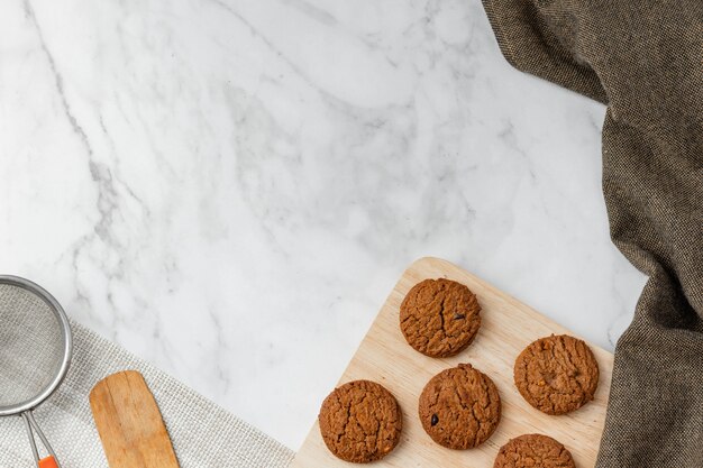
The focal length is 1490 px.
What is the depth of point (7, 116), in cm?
114.1
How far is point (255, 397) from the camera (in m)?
1.10
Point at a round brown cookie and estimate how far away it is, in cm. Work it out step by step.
Location: (459, 407)
Endpoints: (448, 447), (471, 365)
Apparent span = √((471 - 448)² + (447 - 365)²) = 85 px
Actual span ≈ 6.0 cm
Depth = focal length · actual span / apparent span = 1490 · 6.0 / 85 = 105.2 cm
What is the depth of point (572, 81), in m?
1.09
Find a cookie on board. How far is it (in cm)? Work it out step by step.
Location: (557, 374)
Endpoints: (513, 375), (597, 374)
Apparent span = √((597 - 513)² + (375 - 374)²) = 84 px
Actual span ≈ 5.9 cm
Depth = focal length · actual span / apparent span = 1490 · 5.9 / 84 = 104.7 cm
